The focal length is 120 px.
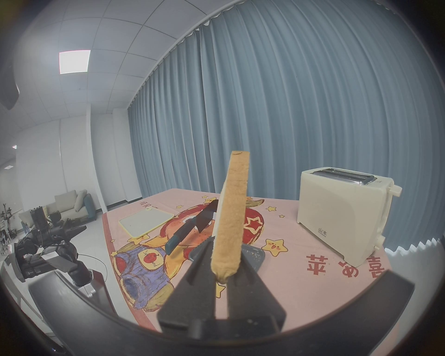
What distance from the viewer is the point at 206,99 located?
1.155m

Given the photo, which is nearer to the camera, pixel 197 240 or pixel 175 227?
pixel 197 240

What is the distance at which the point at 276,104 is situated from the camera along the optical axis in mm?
842

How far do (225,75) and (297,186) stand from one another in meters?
1.275

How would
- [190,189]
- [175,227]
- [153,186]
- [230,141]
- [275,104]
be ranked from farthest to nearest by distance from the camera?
[153,186], [190,189], [230,141], [275,104], [175,227]

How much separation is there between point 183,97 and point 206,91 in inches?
17.28

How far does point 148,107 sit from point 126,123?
162.6 cm

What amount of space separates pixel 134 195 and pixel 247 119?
12.390ft

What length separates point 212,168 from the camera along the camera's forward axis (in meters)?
1.297

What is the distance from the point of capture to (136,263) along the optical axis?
0.231 metres

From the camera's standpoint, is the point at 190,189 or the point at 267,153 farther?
the point at 190,189

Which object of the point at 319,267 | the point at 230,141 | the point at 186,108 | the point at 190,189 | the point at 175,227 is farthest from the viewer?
the point at 190,189

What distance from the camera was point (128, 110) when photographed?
2.806m

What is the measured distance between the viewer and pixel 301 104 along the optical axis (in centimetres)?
74.7

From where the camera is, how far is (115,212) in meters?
0.572

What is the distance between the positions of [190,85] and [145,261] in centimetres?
173.5

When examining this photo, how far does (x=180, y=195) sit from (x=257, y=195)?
70.6cm

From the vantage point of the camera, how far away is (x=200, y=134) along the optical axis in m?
1.328

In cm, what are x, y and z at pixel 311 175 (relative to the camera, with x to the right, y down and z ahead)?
(22.9, -0.6, 26.5)

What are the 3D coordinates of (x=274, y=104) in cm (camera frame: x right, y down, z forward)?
(43.0, -59.7, 84.8)

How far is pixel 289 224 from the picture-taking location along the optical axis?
32.9 centimetres

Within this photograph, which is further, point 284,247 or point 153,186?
point 153,186

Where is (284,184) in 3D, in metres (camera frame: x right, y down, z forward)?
(0.528, 0.056, 0.963)
